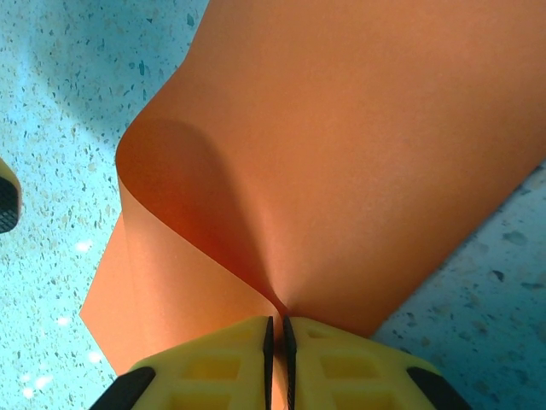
claw tip to the orange paper located at [327, 144] distance:
5.3 cm
